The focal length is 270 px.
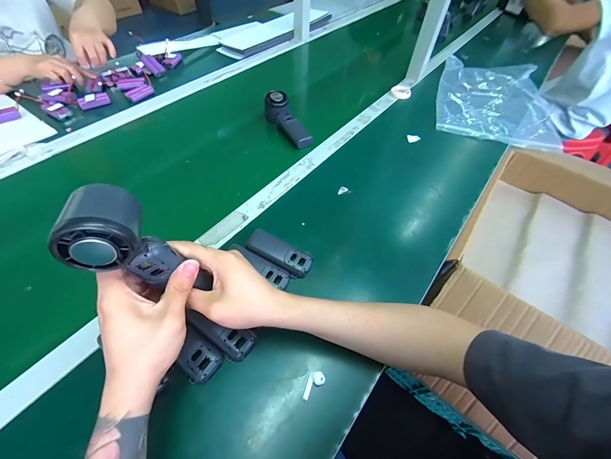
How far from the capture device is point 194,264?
0.898 ft

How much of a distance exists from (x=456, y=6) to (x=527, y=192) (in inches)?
45.44

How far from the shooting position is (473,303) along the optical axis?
0.422 metres

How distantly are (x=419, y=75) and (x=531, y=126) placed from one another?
319mm

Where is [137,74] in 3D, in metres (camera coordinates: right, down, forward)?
(-0.474, -0.439, 0.753)

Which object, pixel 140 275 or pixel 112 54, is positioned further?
pixel 112 54

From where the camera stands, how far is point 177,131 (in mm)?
858

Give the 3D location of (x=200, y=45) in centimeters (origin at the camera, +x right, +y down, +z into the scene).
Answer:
(-34.3, -60.3, 87.2)

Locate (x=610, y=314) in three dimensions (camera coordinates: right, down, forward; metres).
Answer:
(0.570, 0.160, 0.498)

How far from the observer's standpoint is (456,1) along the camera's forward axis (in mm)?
1263

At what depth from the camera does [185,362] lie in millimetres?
324

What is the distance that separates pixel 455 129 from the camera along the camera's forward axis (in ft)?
2.148

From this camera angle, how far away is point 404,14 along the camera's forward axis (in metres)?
1.373

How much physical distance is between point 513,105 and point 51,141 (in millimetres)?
1123

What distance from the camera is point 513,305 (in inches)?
16.22

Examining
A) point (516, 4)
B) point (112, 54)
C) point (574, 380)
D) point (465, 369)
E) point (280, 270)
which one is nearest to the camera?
point (574, 380)

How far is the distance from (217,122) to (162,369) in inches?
32.32

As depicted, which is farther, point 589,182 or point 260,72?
point 260,72

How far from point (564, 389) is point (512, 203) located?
0.575m

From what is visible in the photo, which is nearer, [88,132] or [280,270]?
[280,270]

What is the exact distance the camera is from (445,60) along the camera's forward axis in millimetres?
813

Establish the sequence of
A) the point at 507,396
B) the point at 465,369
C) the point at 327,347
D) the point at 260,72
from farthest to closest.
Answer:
the point at 260,72
the point at 327,347
the point at 465,369
the point at 507,396

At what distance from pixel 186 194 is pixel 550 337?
2.119 feet
